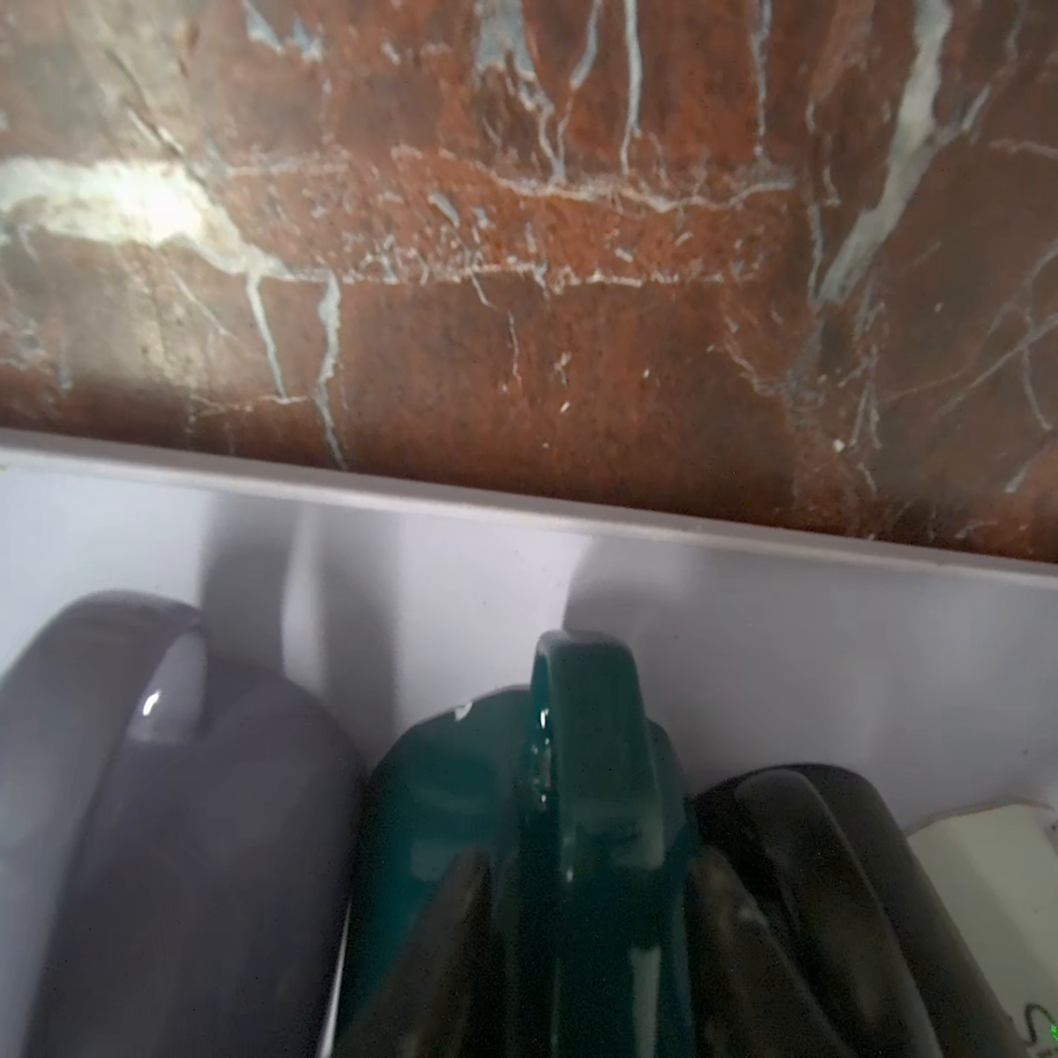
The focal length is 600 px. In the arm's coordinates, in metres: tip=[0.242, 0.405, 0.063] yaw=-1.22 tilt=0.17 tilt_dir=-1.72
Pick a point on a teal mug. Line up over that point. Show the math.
Teal mug: pixel (577, 986)
Where the gripper would land: (574, 873)
Error right in the picture ≈ -0.003 m
Error up in the picture ≈ 0.004 m
Picture right, in the arm's axes = (cos(yaw), sin(yaw)) = (cos(-1.22), sin(-1.22)) = (0.344, -0.939)
Picture up, in the arm's axes = (-sin(yaw), cos(yaw)) = (0.939, 0.344)
Move = error right × picture right + error up × picture up = -0.003 × (0.344, -0.939) + 0.004 × (0.939, 0.344) = (0.003, 0.004) m
Target = tip + move = (0.242, 0.405) + (0.003, 0.004) = (0.245, 0.409) m
Distance to move = √(0.003² + 0.004²) = 0.005 m
Lined up to begin with (within 0.02 m)? 0.005 < 0.02, so yes
